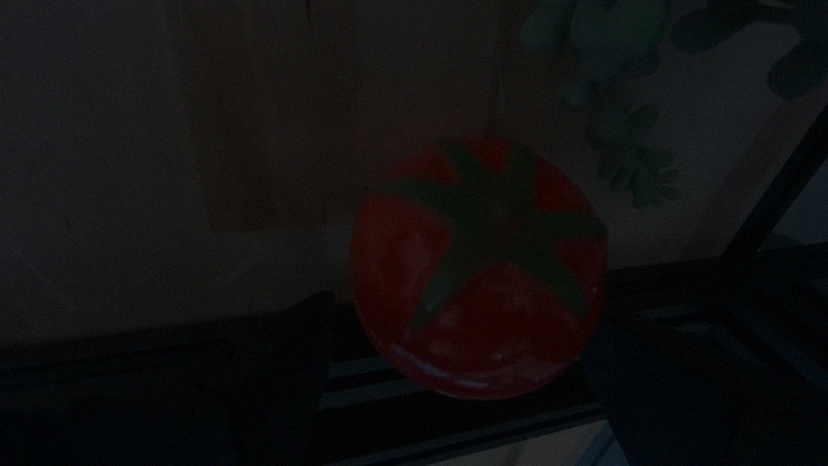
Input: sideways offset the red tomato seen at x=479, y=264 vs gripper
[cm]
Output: 0.1 centimeters right
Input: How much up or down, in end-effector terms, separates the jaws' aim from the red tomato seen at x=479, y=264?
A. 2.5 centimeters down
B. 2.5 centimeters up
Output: B
